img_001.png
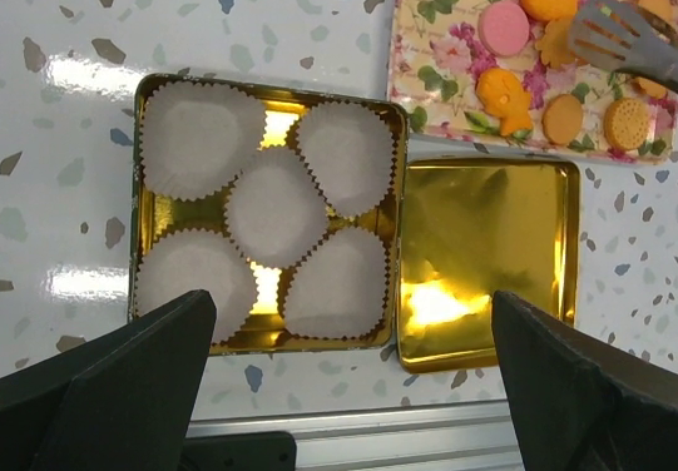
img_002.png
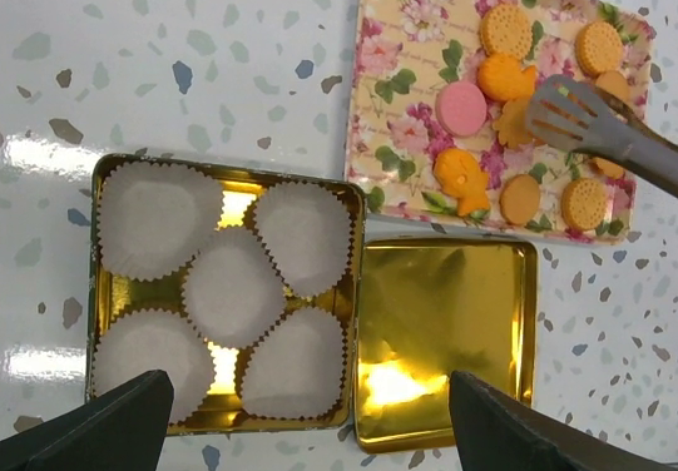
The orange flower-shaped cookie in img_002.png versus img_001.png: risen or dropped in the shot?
dropped
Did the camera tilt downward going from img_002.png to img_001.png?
yes
